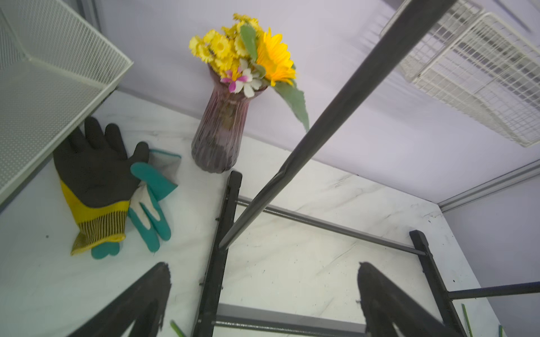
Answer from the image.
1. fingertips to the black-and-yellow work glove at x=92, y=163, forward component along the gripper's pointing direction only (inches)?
8.3 in.
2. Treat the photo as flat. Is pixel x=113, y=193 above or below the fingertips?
In the photo, pixel x=113, y=193 is above the fingertips.
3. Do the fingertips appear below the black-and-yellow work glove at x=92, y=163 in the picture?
Yes.
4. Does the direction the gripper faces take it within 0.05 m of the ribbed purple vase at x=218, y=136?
no
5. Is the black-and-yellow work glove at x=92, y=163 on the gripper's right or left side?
The black-and-yellow work glove at x=92, y=163? left.
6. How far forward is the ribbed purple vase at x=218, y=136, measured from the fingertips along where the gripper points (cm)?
About 27.0 cm, forward only.
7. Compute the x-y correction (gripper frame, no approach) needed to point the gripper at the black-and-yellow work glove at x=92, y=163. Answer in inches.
You'd move 11.0 in left and 1.8 in down.
